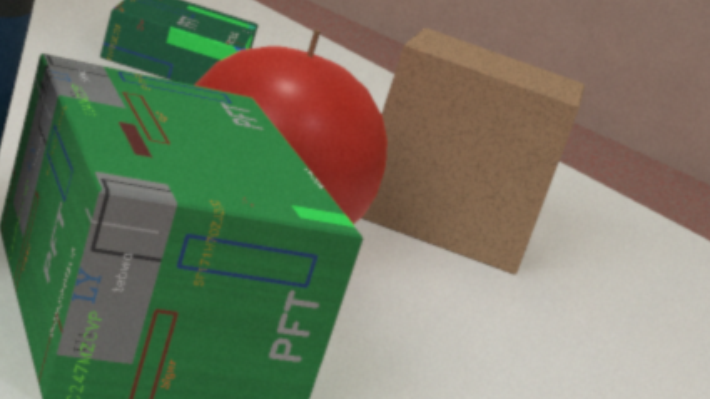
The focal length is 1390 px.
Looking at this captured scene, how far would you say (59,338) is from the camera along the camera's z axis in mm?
373

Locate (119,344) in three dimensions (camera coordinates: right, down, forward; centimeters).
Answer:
(-6.4, 4.0, 37.7)

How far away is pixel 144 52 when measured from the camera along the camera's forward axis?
732 millimetres

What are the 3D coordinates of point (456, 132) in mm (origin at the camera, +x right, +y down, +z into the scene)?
(44, -29, 597)

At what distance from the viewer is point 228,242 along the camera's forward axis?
1.234 feet

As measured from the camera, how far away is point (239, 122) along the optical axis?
45.8 centimetres

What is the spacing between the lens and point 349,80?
20.77 inches

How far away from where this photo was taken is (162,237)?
1.212ft

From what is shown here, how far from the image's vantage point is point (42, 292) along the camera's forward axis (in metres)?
0.40

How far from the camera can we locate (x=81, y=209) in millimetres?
374
